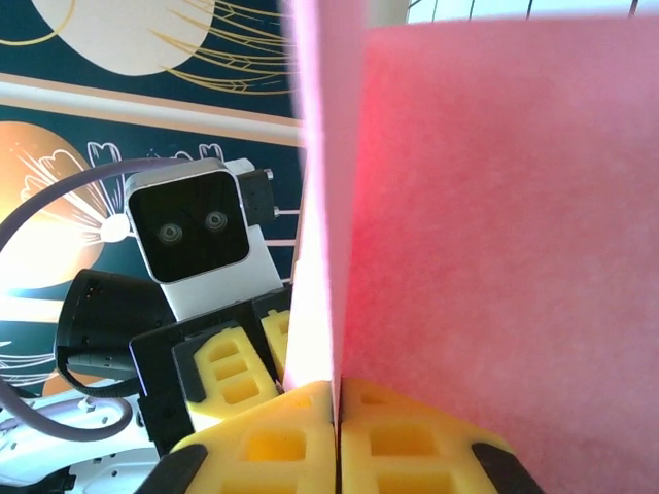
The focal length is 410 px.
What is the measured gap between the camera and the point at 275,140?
655 mm

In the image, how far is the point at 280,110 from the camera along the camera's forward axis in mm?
642

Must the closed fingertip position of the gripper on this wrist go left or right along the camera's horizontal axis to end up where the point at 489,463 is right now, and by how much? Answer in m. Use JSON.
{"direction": "right", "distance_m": 0.021}

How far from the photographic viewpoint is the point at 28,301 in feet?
2.005

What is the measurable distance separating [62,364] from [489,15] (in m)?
0.418

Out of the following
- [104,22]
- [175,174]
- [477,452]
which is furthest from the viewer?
[104,22]

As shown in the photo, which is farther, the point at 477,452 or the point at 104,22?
the point at 104,22

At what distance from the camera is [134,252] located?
623 mm

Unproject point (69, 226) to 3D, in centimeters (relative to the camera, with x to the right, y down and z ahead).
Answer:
(-38.3, -3.6, 59.5)

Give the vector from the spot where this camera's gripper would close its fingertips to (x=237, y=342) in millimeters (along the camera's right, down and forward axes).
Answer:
(-36, -1, 58)

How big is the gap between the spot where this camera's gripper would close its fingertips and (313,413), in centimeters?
2.1

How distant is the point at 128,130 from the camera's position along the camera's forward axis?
620 mm

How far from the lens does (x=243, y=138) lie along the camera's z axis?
2.125ft

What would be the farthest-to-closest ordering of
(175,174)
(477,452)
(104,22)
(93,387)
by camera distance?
(104,22), (93,387), (175,174), (477,452)

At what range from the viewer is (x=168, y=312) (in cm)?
24.0

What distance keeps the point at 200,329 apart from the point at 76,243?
542mm

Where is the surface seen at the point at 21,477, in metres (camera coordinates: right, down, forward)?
(-0.242, 0.177, 0.317)

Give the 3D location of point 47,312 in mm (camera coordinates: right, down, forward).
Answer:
(-434, 94, 621)

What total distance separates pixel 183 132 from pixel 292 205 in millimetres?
206

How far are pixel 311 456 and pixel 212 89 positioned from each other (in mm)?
651

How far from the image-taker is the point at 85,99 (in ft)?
1.963

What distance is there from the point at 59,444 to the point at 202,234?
262 mm

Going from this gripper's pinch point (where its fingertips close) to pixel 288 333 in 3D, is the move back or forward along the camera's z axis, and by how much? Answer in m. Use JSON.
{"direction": "forward", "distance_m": 0.058}

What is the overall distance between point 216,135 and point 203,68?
9.9cm

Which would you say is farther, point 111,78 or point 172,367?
point 111,78

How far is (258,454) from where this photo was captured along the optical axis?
7.0 centimetres

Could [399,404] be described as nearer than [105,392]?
Yes
